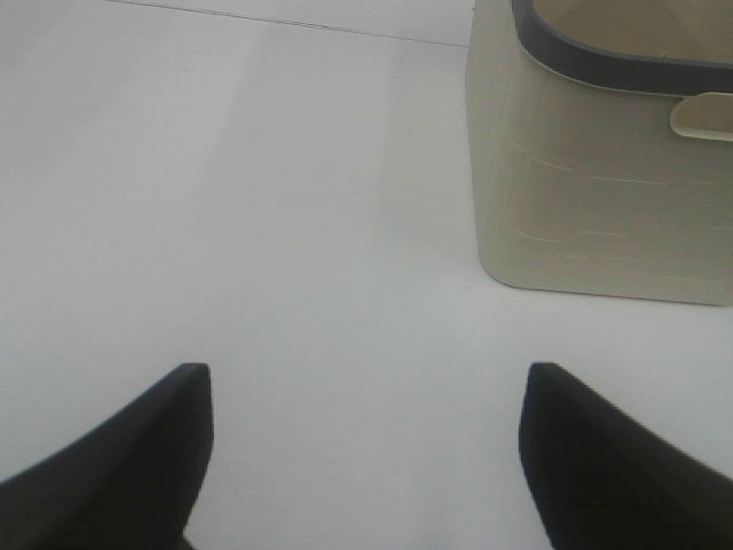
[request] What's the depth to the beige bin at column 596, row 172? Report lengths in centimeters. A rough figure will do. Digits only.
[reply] 35
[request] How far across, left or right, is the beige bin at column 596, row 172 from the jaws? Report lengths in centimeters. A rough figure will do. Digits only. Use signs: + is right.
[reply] 14
